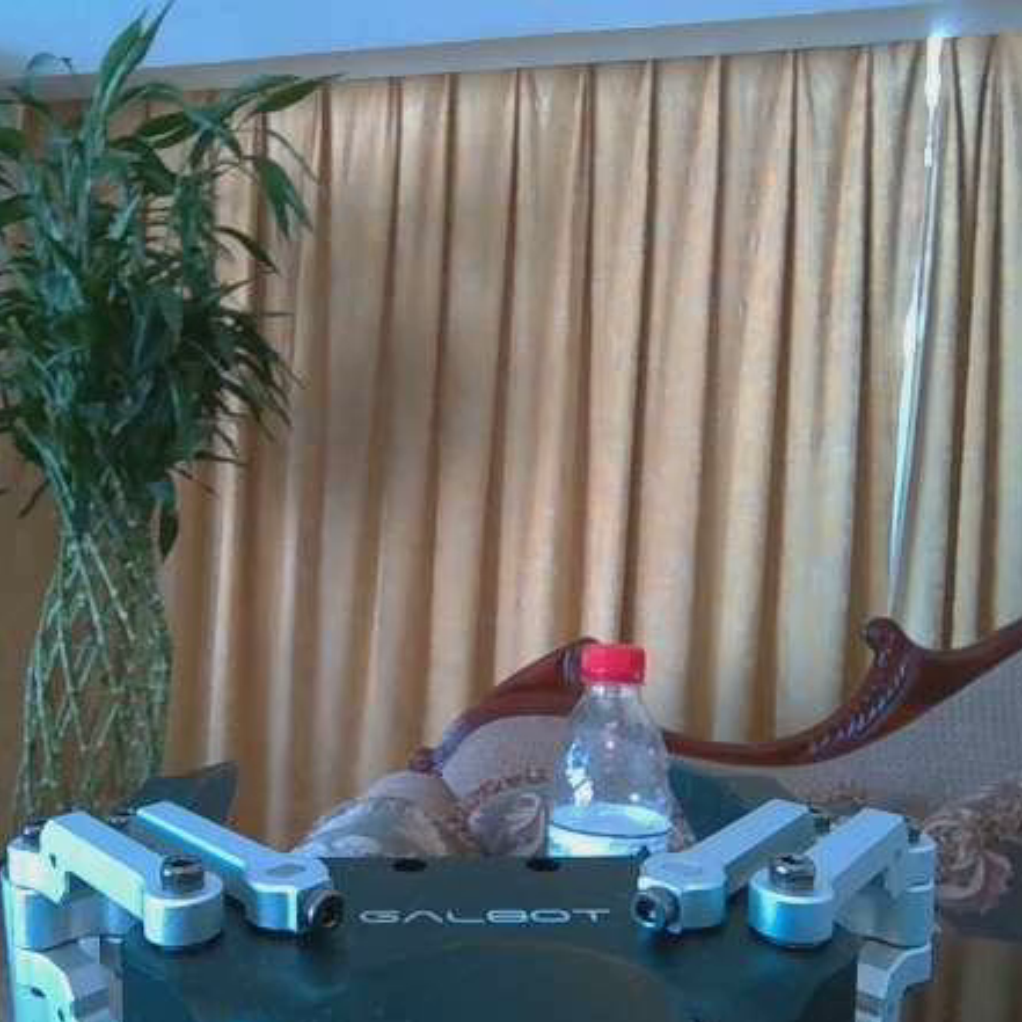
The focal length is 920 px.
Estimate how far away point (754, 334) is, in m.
2.290
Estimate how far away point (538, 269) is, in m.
2.427
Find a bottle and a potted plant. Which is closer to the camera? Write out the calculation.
Bottle: at (608, 789), depth ≈ 46.0 cm
Potted plant: at (123, 360), depth ≈ 185.8 cm
Compare the depths: 46.0 < 185.8
Closer: bottle
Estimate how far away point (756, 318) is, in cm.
228.9
